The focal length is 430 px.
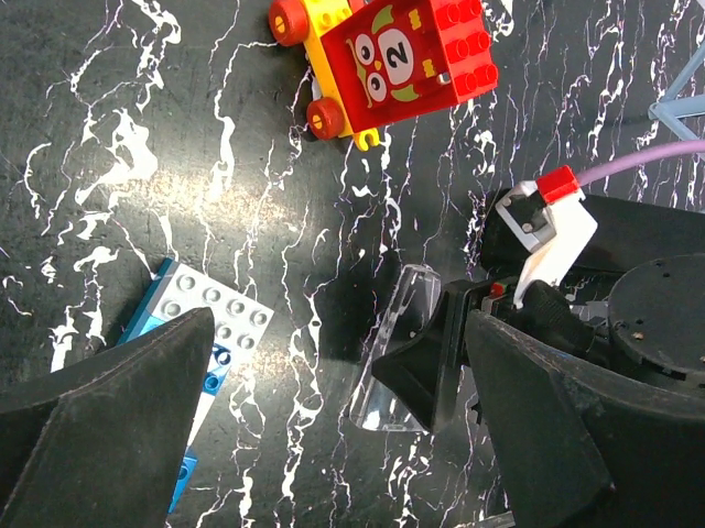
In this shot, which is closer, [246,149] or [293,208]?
[246,149]

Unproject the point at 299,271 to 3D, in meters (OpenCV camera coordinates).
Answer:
(-0.033, 0.003, 0.313)

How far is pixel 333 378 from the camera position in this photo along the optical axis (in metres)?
0.339

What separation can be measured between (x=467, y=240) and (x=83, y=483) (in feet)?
1.219

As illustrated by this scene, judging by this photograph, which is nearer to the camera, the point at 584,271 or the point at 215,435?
the point at 215,435

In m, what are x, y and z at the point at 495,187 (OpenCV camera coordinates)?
(0.146, -0.078, 0.417)

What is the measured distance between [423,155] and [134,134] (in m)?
0.223

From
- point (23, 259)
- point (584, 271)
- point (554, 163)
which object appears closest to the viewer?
point (23, 259)

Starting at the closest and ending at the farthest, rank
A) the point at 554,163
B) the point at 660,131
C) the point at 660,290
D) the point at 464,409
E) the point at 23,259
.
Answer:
the point at 660,290
the point at 23,259
the point at 464,409
the point at 554,163
the point at 660,131

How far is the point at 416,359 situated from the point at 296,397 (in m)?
0.096

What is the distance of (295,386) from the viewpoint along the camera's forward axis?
1.053 ft

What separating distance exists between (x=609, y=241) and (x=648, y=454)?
34.5 centimetres

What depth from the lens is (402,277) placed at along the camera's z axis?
36.6cm

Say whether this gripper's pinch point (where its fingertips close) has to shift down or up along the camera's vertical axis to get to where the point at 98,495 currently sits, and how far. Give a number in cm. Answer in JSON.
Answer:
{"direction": "down", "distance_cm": 2.5}

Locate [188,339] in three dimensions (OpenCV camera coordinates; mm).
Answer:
(-46, 21, 127)

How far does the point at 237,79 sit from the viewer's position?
276 millimetres

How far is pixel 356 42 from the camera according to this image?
0.848ft

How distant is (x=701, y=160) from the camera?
67.1cm

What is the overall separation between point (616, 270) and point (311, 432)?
0.907 feet

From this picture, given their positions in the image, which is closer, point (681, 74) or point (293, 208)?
point (293, 208)

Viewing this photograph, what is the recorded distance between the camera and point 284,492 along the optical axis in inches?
12.78

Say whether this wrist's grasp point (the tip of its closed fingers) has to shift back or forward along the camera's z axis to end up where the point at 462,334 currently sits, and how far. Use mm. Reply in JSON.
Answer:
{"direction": "forward", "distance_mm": 106}

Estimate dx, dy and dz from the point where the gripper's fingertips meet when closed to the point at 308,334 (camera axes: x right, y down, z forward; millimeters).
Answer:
(-25, 32, 173)

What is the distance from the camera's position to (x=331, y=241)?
0.325 metres

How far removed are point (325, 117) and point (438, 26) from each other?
0.334 feet

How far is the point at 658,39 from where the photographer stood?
0.561 meters

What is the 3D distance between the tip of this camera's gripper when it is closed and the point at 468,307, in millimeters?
127
